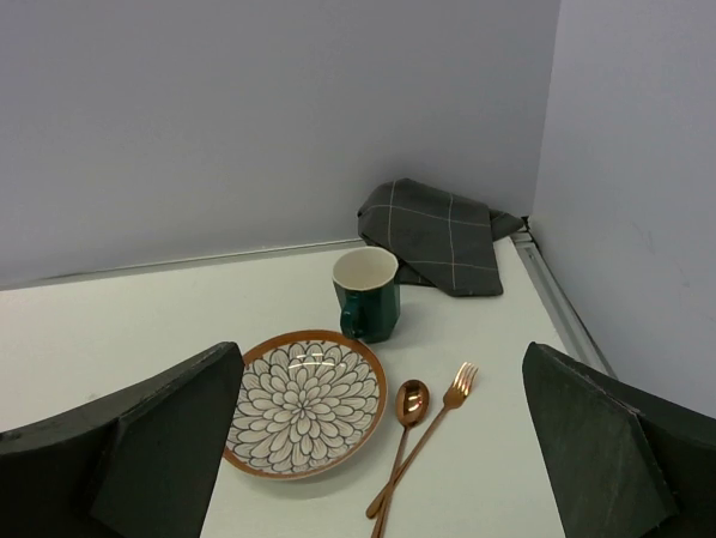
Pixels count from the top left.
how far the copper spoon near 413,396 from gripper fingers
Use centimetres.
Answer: 41.1 centimetres.
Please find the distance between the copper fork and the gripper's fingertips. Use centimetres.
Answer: 42.7 centimetres.
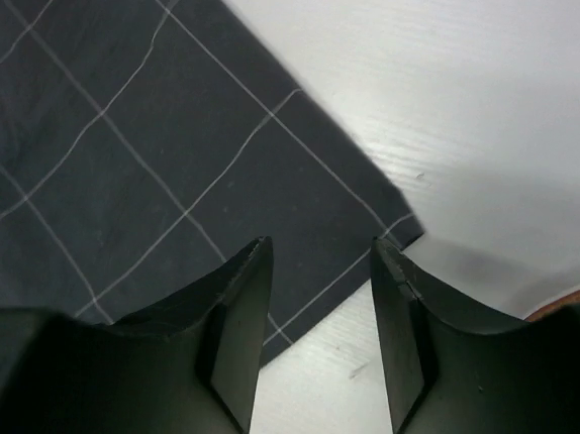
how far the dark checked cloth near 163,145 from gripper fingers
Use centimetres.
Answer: 16.1 centimetres.
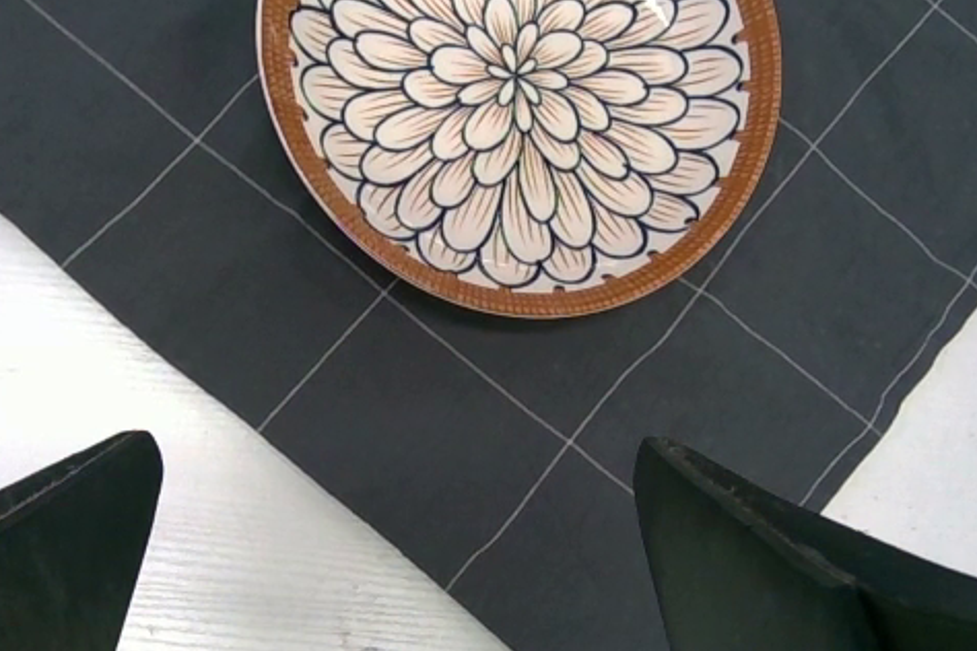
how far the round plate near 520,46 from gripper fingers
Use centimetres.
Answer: 23.8 centimetres.
